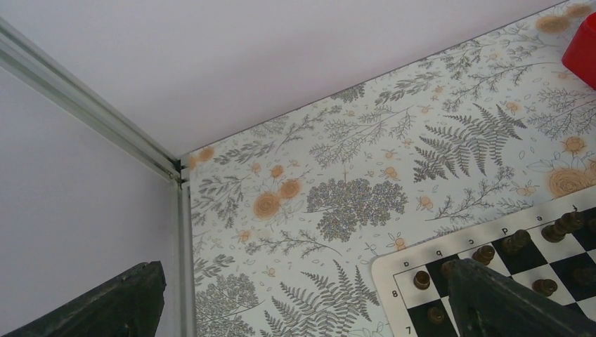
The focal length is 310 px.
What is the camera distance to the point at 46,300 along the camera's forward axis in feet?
0.940

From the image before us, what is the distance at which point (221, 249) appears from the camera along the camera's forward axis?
42.2 cm

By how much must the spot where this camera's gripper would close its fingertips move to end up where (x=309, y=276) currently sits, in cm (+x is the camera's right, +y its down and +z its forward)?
(1.1, 9.8, 27.4)

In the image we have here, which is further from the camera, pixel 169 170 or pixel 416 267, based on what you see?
pixel 169 170

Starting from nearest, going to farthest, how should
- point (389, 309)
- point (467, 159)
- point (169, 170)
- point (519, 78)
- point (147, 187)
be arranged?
point (389, 309) → point (467, 159) → point (519, 78) → point (147, 187) → point (169, 170)

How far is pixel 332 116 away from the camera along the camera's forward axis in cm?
47.9

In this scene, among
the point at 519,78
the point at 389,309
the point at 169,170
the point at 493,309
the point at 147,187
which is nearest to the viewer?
the point at 493,309

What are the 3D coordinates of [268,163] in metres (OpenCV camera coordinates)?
(-0.048, -0.007, 0.471)

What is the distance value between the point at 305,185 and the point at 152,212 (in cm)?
24.8

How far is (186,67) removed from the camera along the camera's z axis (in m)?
0.419

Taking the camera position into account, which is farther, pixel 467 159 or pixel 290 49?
pixel 290 49

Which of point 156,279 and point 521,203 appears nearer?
point 156,279

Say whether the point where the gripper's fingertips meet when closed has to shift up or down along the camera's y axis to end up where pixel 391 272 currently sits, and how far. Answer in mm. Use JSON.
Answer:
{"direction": "down", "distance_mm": 85}

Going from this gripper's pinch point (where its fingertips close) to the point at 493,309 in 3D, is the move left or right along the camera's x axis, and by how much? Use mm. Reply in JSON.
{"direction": "right", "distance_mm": 45}

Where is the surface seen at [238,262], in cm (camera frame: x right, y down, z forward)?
(-8.1, 12.7, 40.5)

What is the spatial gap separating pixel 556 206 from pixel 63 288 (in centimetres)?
52.5

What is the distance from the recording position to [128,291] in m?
0.077

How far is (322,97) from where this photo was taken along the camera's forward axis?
519 millimetres

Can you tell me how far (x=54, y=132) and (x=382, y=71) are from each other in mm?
468

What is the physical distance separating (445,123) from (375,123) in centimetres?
9.5

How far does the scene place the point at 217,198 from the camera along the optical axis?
1.532ft

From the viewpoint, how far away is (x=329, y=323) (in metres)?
0.337

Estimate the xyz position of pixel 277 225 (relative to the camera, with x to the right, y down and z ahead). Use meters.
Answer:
(-0.030, 0.079, 0.415)

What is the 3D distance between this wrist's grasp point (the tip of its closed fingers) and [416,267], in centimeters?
28.7

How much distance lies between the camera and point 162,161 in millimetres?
526

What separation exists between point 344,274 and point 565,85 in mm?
376

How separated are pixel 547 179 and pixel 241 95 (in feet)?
1.369
